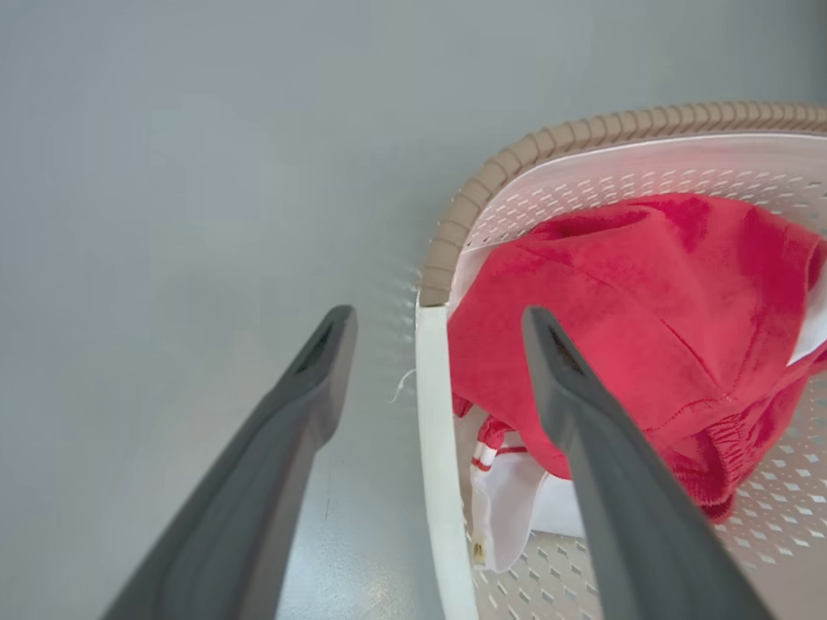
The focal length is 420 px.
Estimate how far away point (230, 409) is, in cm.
26.4
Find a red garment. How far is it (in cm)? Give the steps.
Position in the image: (672, 276)
Edge pixels: (485, 262), (795, 405)
Size in the image = √((795 - 485)² + (405 - 262)²) = 341 px
Physical size ≈ 16.7 cm
Depth = focal length × physical size / size in the image = 420 × 16.7 / 341 = 20.6 cm
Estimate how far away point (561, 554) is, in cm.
22.5
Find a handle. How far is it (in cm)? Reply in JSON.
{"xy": [208, 575], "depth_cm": 5.2}
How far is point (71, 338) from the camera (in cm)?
24.6
